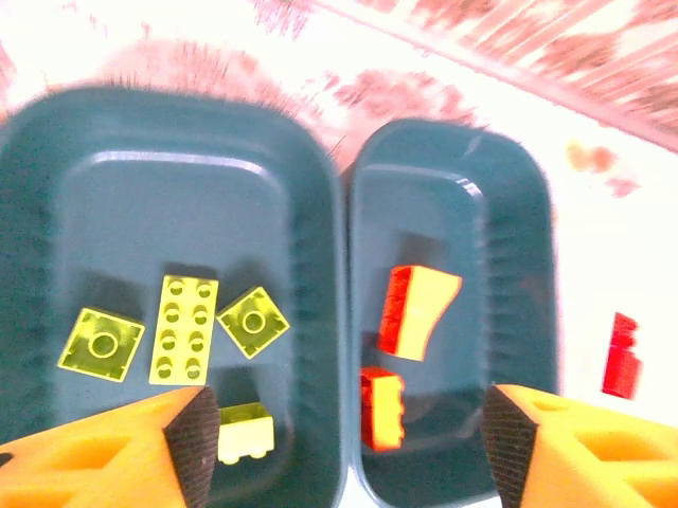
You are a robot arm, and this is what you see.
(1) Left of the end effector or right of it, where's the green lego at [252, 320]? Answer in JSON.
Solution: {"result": "left"}
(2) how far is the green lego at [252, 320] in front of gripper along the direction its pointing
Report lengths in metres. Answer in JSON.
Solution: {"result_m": 0.142}
